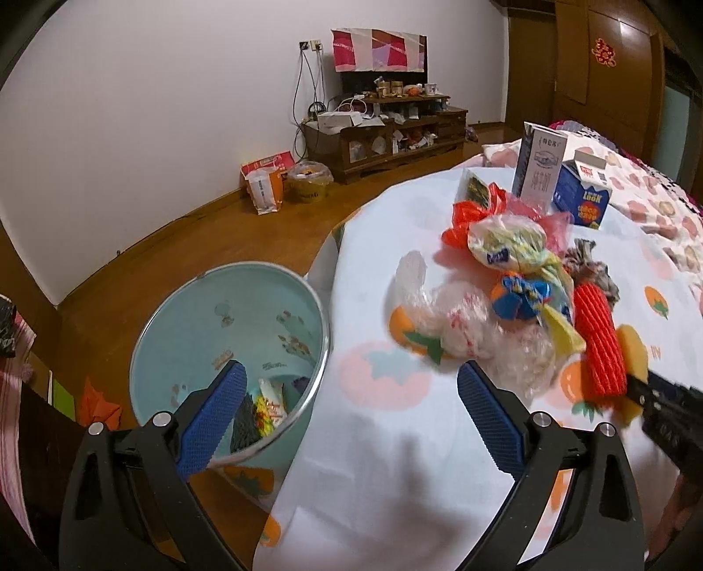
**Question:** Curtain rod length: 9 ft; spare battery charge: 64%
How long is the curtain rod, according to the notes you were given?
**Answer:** The curtain rod is 9 ft long.

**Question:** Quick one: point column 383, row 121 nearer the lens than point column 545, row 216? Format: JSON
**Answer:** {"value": false}

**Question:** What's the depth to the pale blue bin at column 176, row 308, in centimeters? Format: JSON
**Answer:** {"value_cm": 28}

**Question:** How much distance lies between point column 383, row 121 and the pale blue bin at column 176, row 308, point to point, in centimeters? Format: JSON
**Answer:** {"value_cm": 181}

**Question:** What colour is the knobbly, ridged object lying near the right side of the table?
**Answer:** Red

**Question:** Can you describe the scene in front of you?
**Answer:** I'm looking at a room with a wooden-coloured floor, where a table with a fruit-patterned cover holds crumpled plastic bags, boxes and other small items. An open bin with some rubbish inside stands beside the table. Against the far wall there is a low wooden cabinet with a cloth-draped screen and clutter on it.

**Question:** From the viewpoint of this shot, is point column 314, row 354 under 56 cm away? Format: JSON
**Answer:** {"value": true}

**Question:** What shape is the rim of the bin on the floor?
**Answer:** Round

